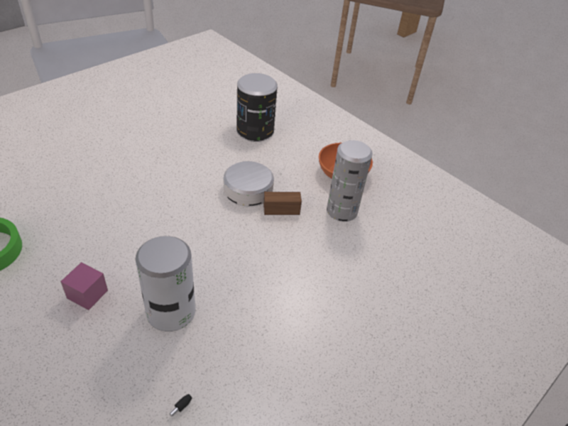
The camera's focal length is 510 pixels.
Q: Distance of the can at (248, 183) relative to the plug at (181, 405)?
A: 37.4 centimeters
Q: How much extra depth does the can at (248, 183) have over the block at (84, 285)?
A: 17.3 centimeters
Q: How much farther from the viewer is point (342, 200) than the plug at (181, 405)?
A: 21.4 centimeters
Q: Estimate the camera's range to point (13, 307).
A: 68.6 centimeters
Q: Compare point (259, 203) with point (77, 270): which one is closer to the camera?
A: point (77, 270)
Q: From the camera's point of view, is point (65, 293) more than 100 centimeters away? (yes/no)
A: no
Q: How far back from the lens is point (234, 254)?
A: 78.1 centimeters
